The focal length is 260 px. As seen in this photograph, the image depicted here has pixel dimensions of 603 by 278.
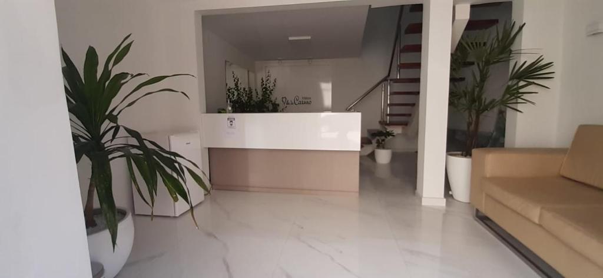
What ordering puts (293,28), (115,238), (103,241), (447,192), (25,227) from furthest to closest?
(293,28), (447,192), (103,241), (115,238), (25,227)

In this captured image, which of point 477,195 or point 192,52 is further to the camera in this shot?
point 192,52

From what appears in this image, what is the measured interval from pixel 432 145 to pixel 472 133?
21.3 inches

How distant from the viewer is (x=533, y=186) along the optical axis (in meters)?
1.72

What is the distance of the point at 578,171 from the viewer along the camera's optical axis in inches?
69.6

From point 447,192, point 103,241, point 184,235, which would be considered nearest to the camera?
point 103,241

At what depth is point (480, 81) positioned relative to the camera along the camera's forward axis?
2.45m

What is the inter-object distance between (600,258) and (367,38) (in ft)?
18.8

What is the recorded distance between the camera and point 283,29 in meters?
3.73

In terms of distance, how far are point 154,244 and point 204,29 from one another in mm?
2899

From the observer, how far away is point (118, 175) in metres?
2.31

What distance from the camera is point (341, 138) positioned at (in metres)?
2.70

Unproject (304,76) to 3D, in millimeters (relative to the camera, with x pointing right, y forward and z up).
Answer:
(78, 6148, 1493)

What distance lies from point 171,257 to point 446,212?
2.31 meters

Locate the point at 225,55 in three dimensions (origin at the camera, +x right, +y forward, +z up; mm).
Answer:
(-1283, 4305, 1412)

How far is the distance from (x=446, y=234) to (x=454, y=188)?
0.85 metres

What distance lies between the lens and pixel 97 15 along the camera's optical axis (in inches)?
81.1

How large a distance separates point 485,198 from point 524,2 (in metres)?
1.87

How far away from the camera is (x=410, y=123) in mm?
5020

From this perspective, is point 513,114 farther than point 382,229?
Yes

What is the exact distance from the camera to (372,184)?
10.8 ft

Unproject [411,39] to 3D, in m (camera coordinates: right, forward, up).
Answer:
(2.39, 5.56, 2.16)
